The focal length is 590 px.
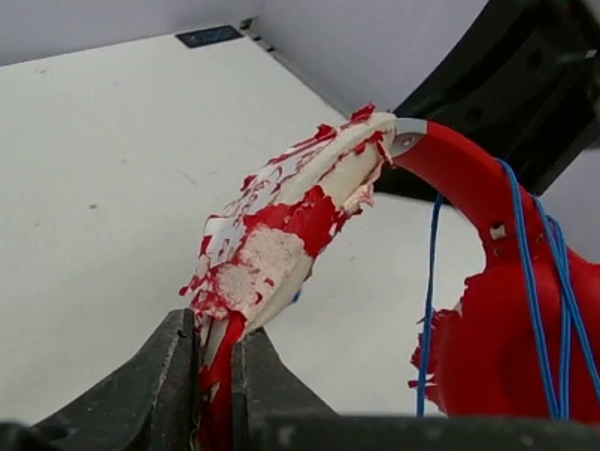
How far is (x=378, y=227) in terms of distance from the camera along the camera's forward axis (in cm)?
70.0

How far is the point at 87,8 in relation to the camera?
671 millimetres

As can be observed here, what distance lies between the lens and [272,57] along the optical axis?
90.6 cm

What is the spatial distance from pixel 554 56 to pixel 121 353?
1.185ft

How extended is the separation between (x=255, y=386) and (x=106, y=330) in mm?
399

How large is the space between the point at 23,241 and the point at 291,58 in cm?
52.9

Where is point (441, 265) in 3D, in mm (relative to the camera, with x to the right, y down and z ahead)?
(162, 47, 700)

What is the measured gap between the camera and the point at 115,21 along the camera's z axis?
28.18 inches

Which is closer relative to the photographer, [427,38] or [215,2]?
[427,38]

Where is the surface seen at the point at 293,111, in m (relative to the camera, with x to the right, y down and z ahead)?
(-0.011, -0.152, 0.798)

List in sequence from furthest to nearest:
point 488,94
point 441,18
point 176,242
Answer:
1. point 441,18
2. point 176,242
3. point 488,94

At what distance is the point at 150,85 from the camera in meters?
0.708

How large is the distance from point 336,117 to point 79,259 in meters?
0.449

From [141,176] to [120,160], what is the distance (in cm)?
2.9

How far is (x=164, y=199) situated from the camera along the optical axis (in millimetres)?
588

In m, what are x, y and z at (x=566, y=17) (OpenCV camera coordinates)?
(0.104, -0.081, 0.246)

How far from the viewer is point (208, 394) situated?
0.118 m

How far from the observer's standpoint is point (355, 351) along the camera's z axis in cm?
55.6

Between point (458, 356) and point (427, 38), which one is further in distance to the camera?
point (427, 38)

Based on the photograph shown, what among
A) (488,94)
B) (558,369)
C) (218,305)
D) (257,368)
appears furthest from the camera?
(488,94)

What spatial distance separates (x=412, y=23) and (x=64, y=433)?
2.512ft

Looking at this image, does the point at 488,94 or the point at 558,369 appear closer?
the point at 558,369

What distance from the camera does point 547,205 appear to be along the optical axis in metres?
0.744
